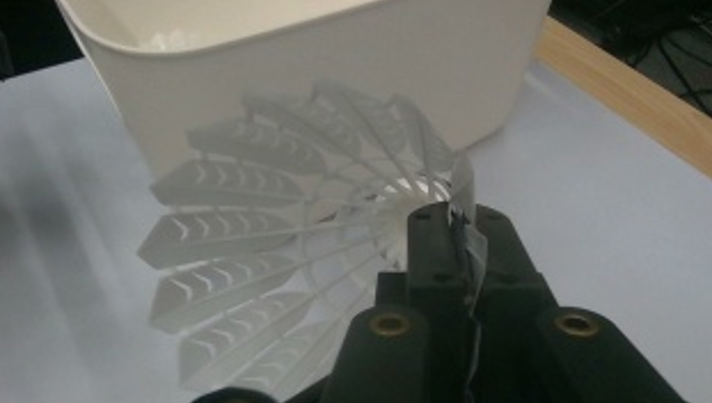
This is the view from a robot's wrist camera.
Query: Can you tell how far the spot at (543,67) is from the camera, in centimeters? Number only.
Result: 42.2
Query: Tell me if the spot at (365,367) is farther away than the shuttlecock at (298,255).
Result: nope
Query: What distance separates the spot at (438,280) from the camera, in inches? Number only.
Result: 3.2
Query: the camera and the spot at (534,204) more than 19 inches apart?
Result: nope
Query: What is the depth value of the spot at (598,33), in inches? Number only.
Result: 61.5
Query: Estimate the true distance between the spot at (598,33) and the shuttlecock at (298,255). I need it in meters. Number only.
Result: 1.709
